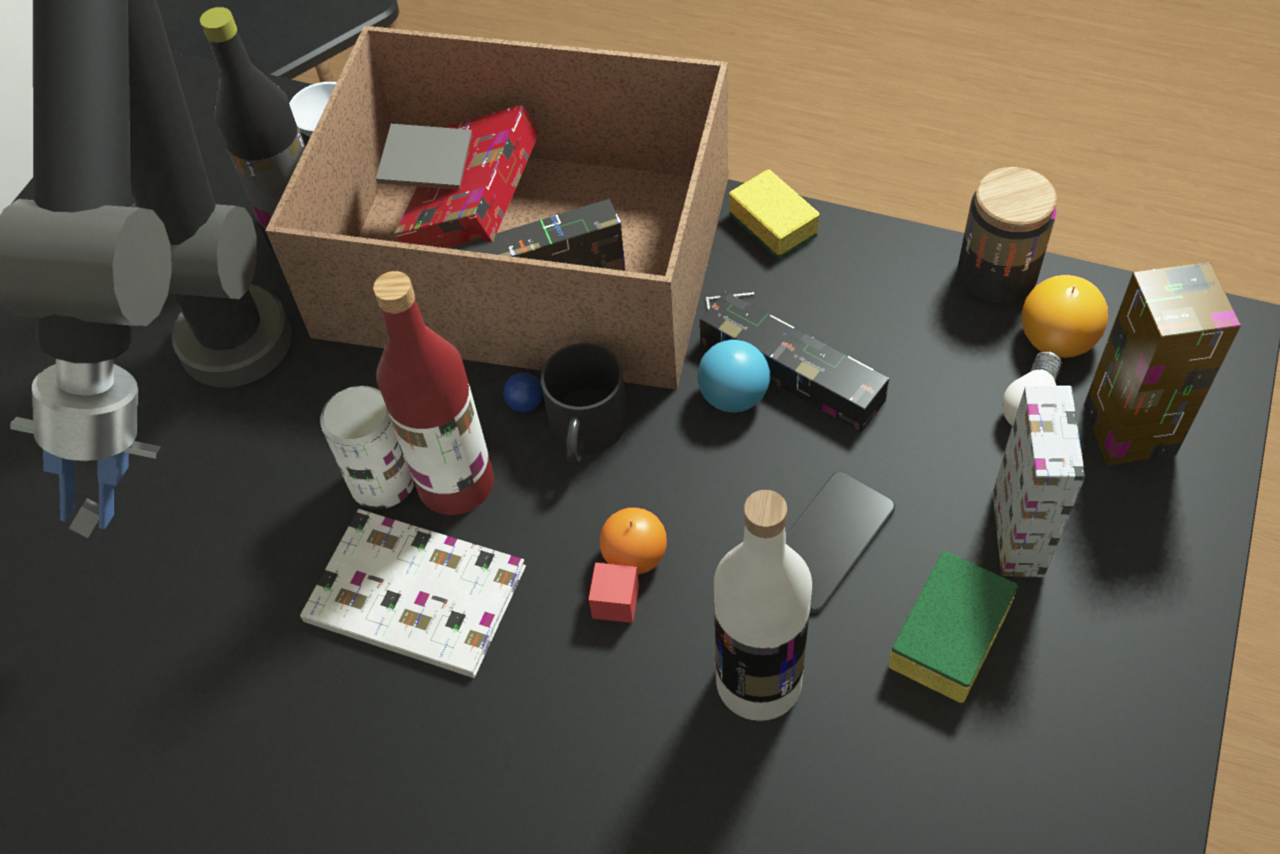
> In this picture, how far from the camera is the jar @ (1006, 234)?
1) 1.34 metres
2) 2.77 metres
1) 1.34 metres
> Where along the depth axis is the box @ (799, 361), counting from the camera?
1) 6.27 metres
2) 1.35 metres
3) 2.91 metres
2) 1.35 metres
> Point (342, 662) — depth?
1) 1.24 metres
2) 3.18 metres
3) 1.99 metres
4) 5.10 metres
1) 1.24 metres
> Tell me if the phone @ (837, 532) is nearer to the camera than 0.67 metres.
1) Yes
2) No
2) No
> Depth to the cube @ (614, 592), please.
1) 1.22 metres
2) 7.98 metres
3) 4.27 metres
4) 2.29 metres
1) 1.22 metres
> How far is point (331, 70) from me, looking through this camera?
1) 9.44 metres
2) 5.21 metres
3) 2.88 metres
3) 2.88 metres
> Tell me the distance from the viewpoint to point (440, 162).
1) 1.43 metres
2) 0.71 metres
1) 1.43 metres
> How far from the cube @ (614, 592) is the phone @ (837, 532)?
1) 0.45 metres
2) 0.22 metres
2) 0.22 metres
